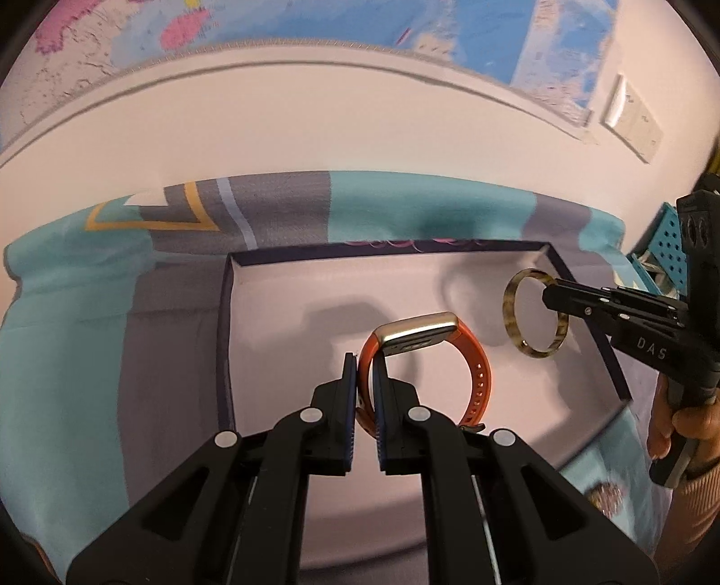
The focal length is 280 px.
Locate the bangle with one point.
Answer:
(510, 315)

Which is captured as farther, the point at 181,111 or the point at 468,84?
the point at 468,84

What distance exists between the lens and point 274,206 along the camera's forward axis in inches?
8.38

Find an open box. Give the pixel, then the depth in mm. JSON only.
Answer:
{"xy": [279, 333], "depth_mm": 168}

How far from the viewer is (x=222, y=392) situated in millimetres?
117

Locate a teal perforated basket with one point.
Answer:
(661,252)

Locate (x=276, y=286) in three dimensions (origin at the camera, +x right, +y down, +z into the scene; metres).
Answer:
(-0.059, -0.002, 0.185)

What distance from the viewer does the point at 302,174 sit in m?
0.210

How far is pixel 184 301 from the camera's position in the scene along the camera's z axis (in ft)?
0.551

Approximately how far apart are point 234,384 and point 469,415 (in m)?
0.128

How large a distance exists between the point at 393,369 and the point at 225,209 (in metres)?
0.178

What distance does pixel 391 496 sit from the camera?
4.69 inches

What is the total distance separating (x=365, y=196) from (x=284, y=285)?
0.105 m

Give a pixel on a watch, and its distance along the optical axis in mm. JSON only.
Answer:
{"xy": [477, 374], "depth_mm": 128}

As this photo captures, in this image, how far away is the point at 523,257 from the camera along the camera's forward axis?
0.245 metres

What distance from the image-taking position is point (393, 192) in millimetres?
235

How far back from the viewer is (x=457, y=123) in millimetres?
209

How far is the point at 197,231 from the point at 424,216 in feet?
0.695

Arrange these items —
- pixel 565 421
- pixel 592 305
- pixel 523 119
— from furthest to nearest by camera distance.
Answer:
pixel 523 119, pixel 565 421, pixel 592 305

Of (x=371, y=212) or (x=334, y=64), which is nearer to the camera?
(x=334, y=64)

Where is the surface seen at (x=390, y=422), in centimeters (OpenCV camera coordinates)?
(0.9, 4.1, 7.9)
